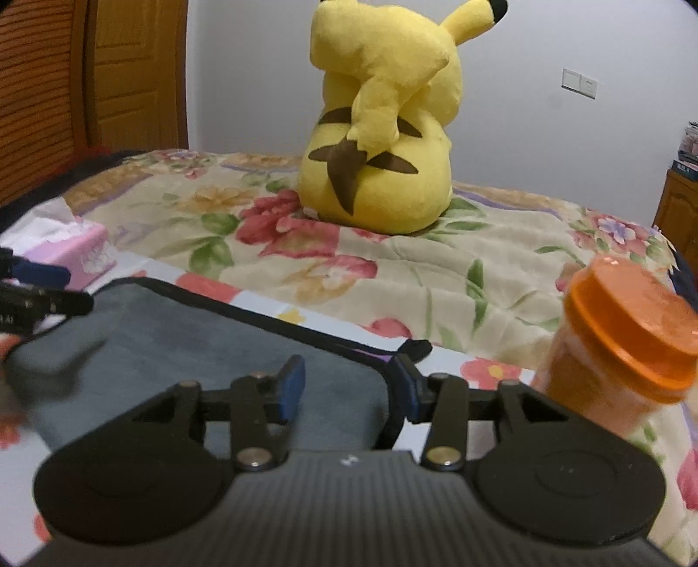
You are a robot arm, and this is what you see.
the point at (x=567, y=298) distance from lens ... 118 mm
true distance the point at (x=236, y=302) to the point at (x=460, y=184) ... 563 mm
measured distance the point at (x=567, y=298) to the point at (x=93, y=376) ... 294 mm
